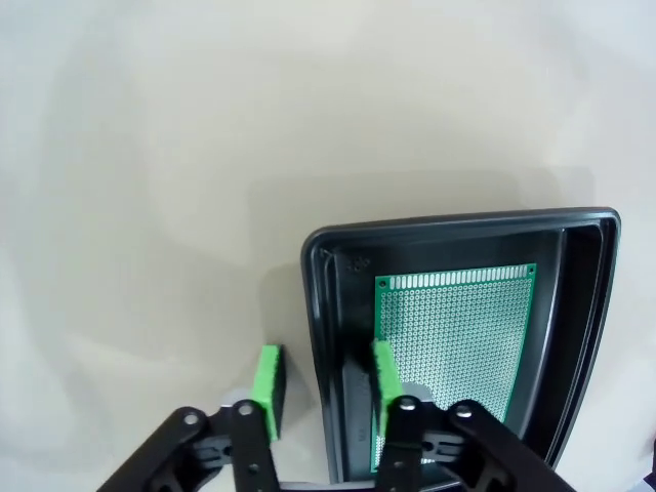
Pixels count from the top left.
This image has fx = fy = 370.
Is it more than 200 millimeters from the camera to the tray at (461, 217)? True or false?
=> False
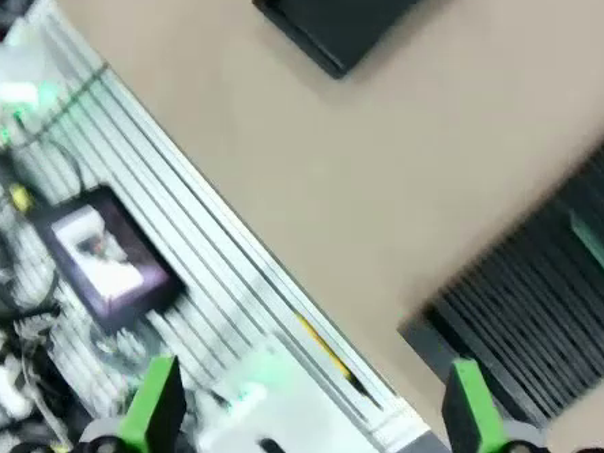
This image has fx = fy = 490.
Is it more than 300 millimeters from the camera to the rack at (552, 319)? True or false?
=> True
